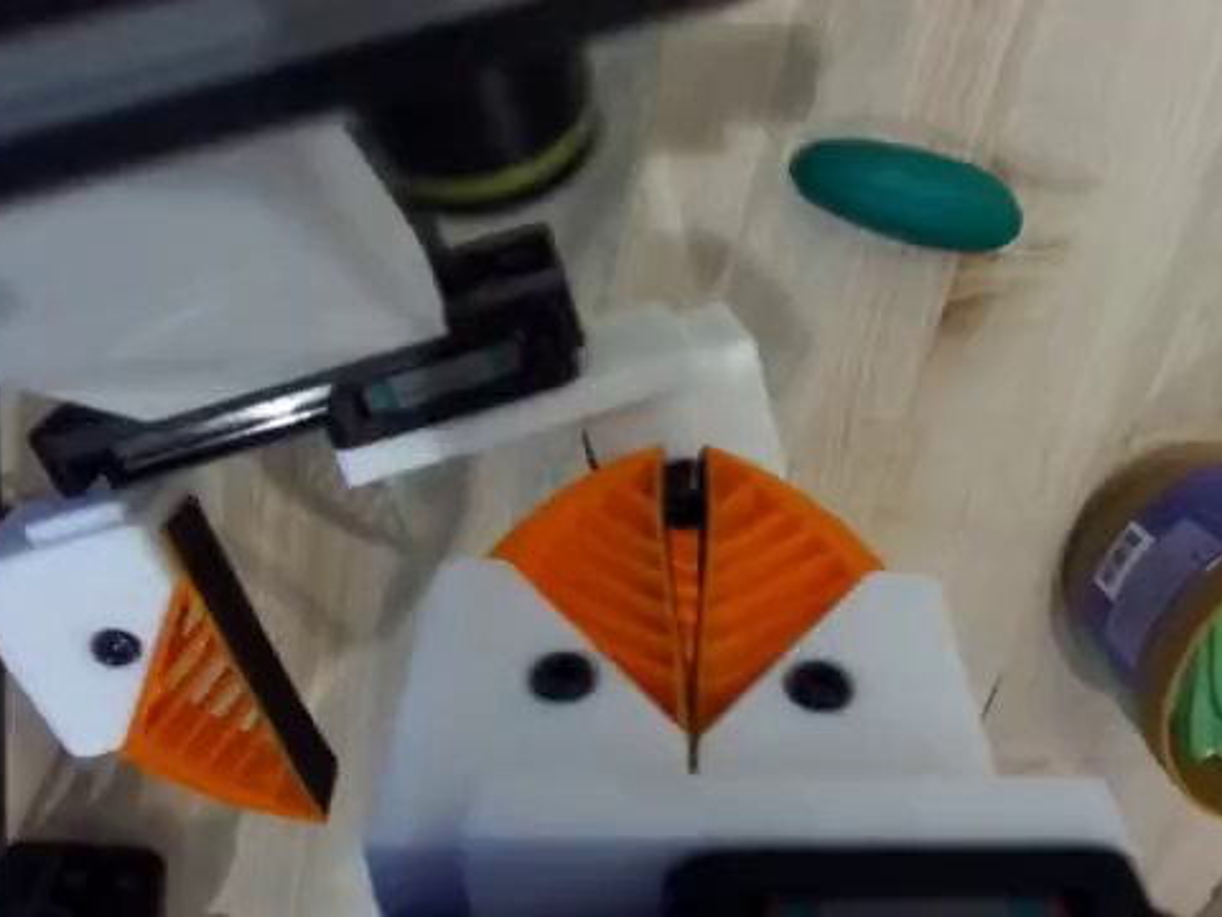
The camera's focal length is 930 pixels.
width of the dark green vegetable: 3 cm.
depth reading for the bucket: 37 cm.
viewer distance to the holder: 18 cm.
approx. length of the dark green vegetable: 9 cm.
